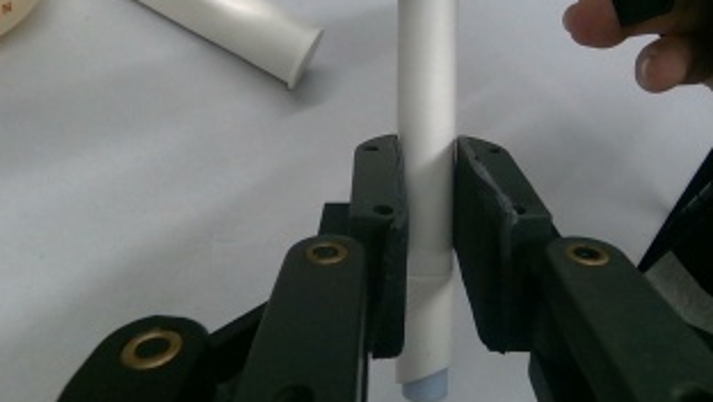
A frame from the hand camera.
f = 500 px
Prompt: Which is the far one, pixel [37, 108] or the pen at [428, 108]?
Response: pixel [37, 108]

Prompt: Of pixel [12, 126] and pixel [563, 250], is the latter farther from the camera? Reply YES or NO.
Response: NO

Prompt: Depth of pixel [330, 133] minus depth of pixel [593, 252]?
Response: 12.7cm

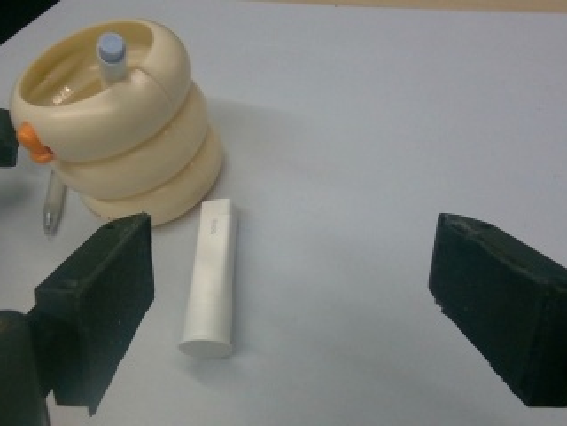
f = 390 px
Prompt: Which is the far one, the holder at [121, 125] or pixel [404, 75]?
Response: pixel [404, 75]

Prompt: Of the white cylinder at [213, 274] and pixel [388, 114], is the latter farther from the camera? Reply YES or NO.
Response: YES

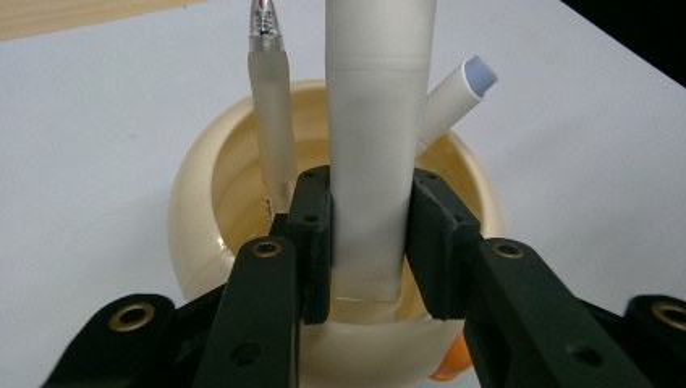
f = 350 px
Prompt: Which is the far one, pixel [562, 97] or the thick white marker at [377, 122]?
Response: pixel [562, 97]

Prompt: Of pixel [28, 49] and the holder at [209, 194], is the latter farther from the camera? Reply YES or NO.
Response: NO

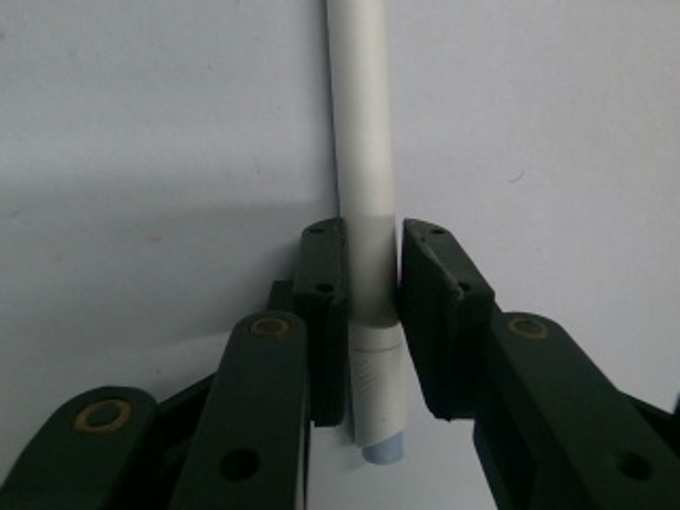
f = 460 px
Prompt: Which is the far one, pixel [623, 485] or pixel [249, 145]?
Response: pixel [249, 145]

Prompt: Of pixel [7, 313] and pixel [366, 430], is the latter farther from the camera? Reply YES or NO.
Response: YES

